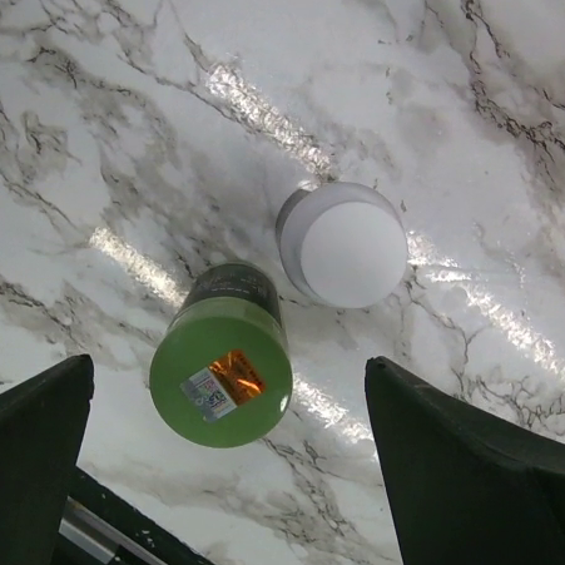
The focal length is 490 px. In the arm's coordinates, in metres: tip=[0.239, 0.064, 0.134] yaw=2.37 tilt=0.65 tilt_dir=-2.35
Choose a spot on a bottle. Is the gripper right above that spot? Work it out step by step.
Bottle: at (221, 373)
Where the gripper would land: (229, 350)
Gap right in the image ≈ -0.004 m
Gap up in the image ≈ -0.008 m
Image right, in the arm's axes = (cos(yaw), sin(yaw)) = (cos(2.37), sin(2.37)) = (-0.717, 0.697)
Image up, in the arm's axes = (-sin(yaw), cos(yaw)) = (-0.697, -0.717)
Move = gap right · image right + gap up · image up = -0.004 · (-0.717, 0.697) + (-0.008) · (-0.697, -0.717) = (0.008, 0.003) m
New position = tip + move = (0.239, 0.064) + (0.008, 0.003) = (0.247, 0.067) m
Length of the move = √(0.008² + 0.003²) = 0.009 m
Lined up (within 0.02 m)? 0.009 < 0.02, so yes
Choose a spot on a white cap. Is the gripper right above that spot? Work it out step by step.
White cap: at (346, 244)
Where the gripper would land: (229, 350)
Gap right in the image ≈ 0.040 m
Gap up in the image ≈ 0.033 m
Image right, in the arm's axes = (cos(yaw), sin(yaw)) = (cos(2.37), sin(2.37)) = (-0.717, 0.697)
Image up, in the arm's axes = (-sin(yaw), cos(yaw)) = (-0.697, -0.717)
Move = gap right · image right + gap up · image up = 0.040 · (-0.717, 0.697) + 0.033 · (-0.697, -0.717) = (-0.052, 0.004) m
New position = tip + move = (0.239, 0.064) + (-0.052, 0.004) = (0.187, 0.068) m
Length of the move = √((-0.052)² + 0.004²) = 0.052 m
Lined up (within 0.02 m)? 0.052 ≥ 0.02, so no
